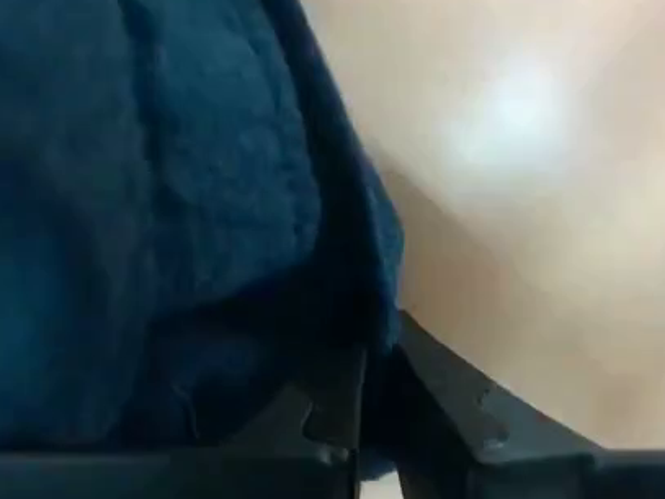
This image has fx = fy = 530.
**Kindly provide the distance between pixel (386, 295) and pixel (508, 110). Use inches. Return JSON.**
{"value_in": 1.6}

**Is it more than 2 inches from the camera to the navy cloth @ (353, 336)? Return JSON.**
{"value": true}

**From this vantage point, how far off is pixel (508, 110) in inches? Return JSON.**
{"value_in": 3.8}

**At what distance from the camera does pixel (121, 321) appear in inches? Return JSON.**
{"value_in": 4.1}

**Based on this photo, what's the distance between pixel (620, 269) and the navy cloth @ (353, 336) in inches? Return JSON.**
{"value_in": 2.0}

